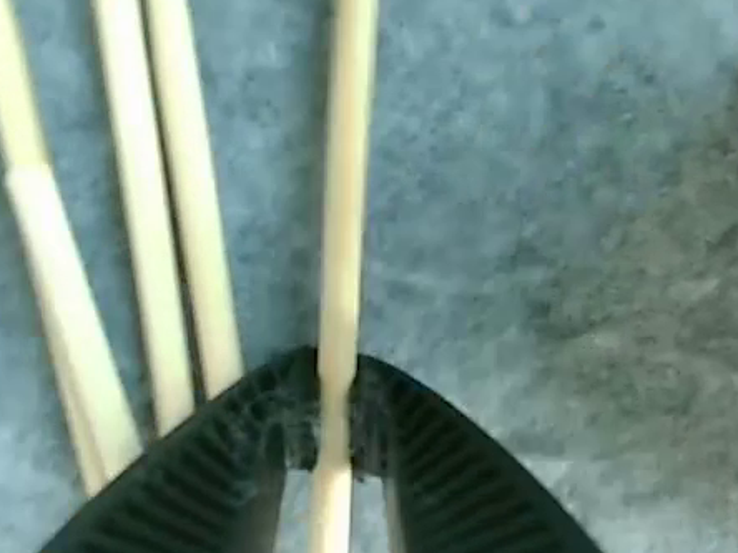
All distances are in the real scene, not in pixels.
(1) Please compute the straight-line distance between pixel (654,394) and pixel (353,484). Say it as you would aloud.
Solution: Fifty-four millimetres.
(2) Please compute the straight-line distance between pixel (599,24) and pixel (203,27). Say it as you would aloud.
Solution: Sixty-one millimetres.
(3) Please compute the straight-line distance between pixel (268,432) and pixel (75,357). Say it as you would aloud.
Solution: Thirty-one millimetres.
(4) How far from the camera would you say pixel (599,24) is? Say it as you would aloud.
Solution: One hundred sixteen millimetres.
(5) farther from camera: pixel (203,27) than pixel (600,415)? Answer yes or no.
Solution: No.
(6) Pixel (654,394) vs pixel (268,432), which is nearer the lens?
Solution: Pixel (268,432).
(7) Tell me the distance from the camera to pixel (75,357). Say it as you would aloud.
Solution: One hundred ten millimetres.
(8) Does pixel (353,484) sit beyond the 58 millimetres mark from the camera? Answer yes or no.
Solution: Yes.
